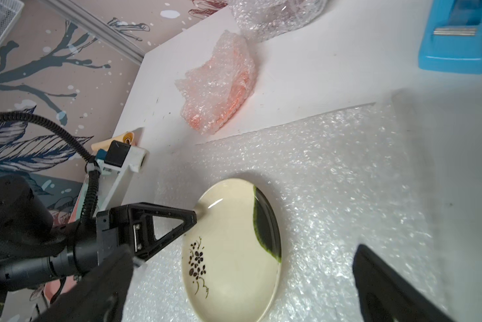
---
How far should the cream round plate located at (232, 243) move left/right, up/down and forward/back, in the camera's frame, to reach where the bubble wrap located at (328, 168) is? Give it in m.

0.106m right, 0.094m up, 0.038m back

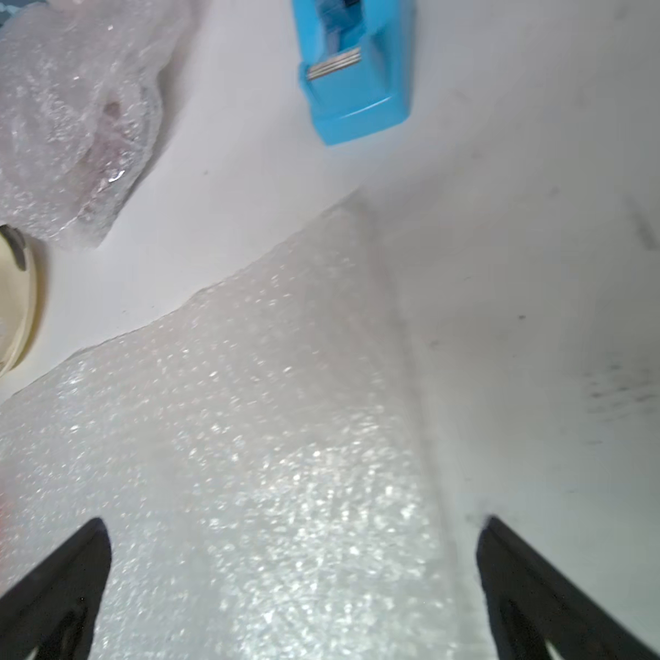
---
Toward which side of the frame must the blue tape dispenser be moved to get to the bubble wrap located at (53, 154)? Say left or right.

left

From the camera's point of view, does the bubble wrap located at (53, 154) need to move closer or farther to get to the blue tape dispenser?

closer

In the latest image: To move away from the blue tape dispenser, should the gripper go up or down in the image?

down

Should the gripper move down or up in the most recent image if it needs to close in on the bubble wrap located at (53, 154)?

up

